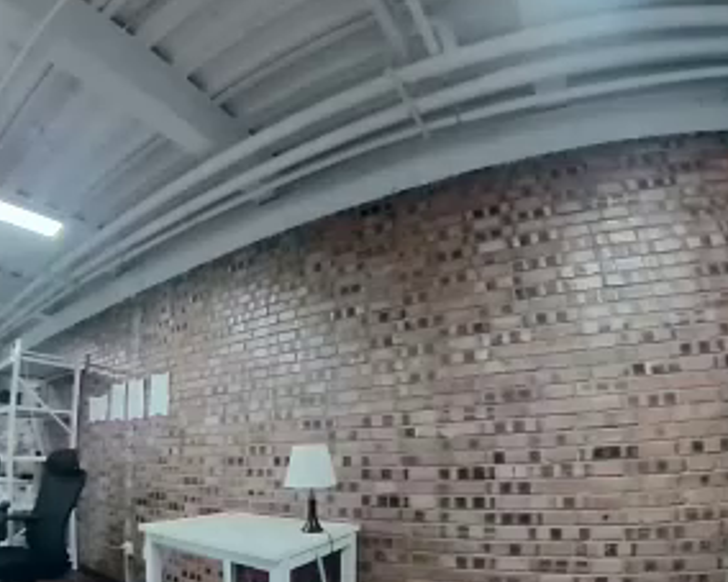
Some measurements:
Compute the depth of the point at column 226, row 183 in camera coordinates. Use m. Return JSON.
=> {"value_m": 2.07}
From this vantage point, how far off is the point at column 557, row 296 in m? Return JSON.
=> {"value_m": 1.55}
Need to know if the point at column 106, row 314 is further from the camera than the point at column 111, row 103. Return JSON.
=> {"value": true}
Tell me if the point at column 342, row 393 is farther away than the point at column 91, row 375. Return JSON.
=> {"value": false}
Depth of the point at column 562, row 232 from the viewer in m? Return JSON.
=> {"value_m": 1.63}
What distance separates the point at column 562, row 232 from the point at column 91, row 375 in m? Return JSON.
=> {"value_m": 3.53}
